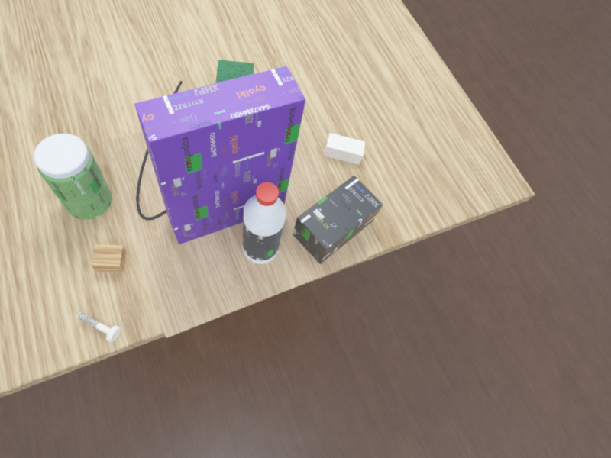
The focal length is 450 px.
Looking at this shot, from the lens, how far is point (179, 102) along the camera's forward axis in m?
0.53

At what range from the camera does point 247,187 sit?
69.2cm

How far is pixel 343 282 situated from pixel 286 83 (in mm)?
1212

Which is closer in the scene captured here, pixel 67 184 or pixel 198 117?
pixel 198 117

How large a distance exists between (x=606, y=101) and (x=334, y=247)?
2.29 metres

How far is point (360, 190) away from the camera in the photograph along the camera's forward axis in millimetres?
778

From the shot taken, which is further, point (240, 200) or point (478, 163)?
point (478, 163)

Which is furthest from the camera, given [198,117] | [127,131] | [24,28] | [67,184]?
[24,28]

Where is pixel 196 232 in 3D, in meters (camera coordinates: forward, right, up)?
(0.751, -0.181, -0.006)

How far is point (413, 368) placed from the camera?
160.2 centimetres

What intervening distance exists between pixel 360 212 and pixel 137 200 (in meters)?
0.39

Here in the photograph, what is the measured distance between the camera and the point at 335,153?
871 mm

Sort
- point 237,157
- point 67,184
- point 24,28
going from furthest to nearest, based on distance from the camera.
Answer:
point 24,28 > point 67,184 > point 237,157

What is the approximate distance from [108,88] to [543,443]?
1.71 meters

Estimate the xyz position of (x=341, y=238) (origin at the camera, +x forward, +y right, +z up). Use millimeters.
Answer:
(739, 59, -16)

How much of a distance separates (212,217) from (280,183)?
0.12 meters

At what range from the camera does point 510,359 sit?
1666 millimetres

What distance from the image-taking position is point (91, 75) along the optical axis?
89.0 cm

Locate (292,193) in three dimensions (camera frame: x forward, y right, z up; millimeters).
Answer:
(837, -25, 66)

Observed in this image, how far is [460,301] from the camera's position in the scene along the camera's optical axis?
1.74m

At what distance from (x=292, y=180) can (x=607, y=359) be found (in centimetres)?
157.5

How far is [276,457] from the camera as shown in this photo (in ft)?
4.66

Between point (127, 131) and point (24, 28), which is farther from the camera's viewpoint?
point (24, 28)
